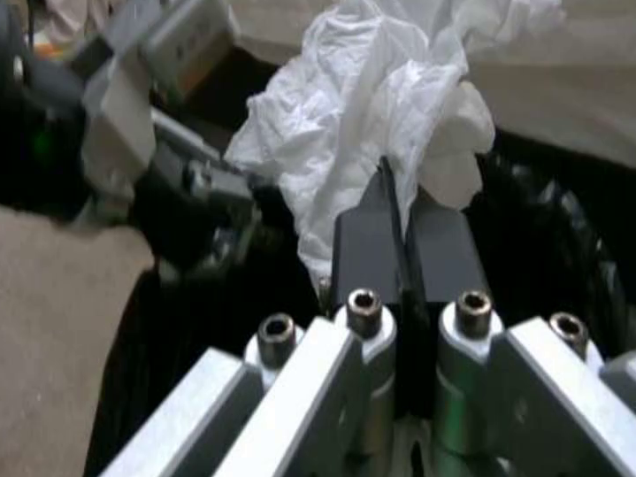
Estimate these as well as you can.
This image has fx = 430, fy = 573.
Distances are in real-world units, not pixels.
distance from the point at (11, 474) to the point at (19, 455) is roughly 2 centimeters
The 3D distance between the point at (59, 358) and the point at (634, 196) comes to 74 centimeters.
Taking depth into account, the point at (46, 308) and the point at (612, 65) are 79 centimeters apart.
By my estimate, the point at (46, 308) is 69 centimeters from the camera.
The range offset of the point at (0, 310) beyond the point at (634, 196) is 21 centimeters.
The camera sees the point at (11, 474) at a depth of 50 centimeters.
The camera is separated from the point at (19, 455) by 51 centimeters.
